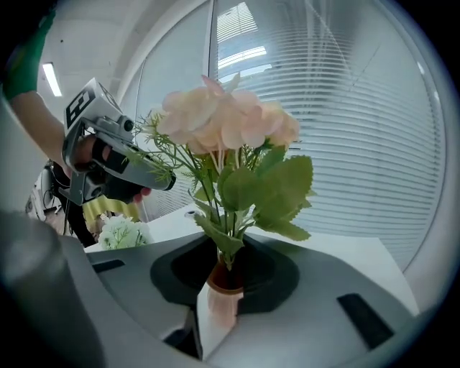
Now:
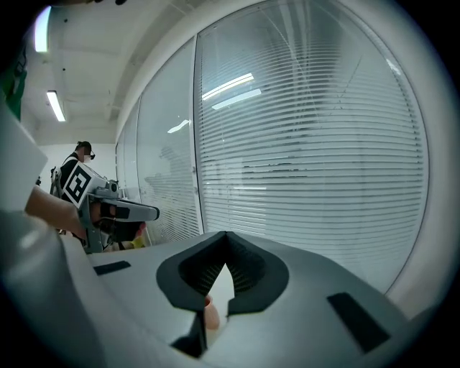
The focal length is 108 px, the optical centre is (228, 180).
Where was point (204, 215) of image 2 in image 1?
hidden
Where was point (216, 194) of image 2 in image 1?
hidden
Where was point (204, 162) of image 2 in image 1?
hidden
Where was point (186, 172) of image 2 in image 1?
hidden
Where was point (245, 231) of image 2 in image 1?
hidden
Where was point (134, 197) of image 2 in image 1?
hidden
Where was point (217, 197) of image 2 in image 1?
hidden
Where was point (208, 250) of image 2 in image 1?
on the gripper
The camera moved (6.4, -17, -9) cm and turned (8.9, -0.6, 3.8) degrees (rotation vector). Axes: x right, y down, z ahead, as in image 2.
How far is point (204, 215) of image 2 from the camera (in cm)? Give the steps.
Same point in image 1: hidden, so can't triangulate
Estimated depth ~ 56.4 cm
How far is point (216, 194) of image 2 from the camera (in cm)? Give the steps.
Same point in image 1: hidden, so can't triangulate
Estimated depth ~ 51.5 cm
